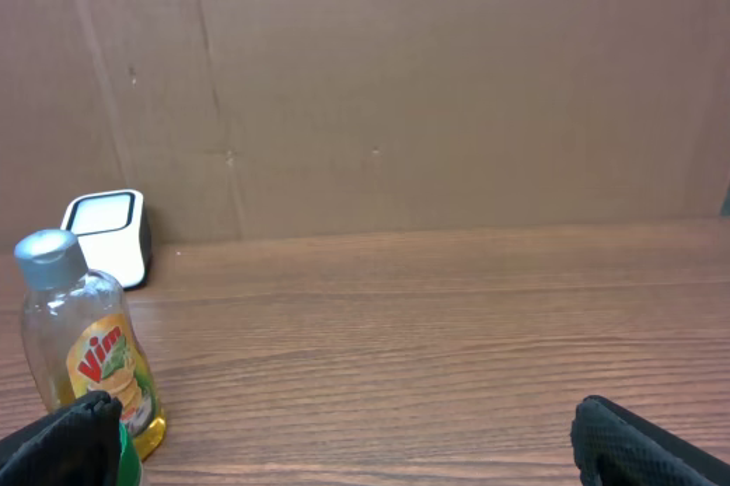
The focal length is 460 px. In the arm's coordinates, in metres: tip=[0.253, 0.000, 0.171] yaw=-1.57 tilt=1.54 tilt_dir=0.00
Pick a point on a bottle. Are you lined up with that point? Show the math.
Bottle: at (84, 352)
Going straight down, the gripper lands: below the image
Gap right in the image: about -0.164 m
Gap up in the image: about 0.139 m
Image right, in the arm's axes = (cos(yaw), sin(yaw)) = (cos(-1.57), sin(-1.57)) = (0.001, -1.000)
Image up, in the arm's axes = (-sin(yaw), cos(yaw)) = (1.000, 0.001)
Move = gap right * image right + gap up * image up = -0.164 * (0.001, -1.000) + 0.139 * (1.000, 0.001) = (0.139, 0.164) m
Target = tip + move = (0.253, 0.000) + (0.139, 0.164) = (0.392, 0.164) m
Length of the move = sqrt(0.139^2 + 0.164^2) = 0.215 m
Lined up (within 0.02 m)? 0.215 >= 0.02, so no
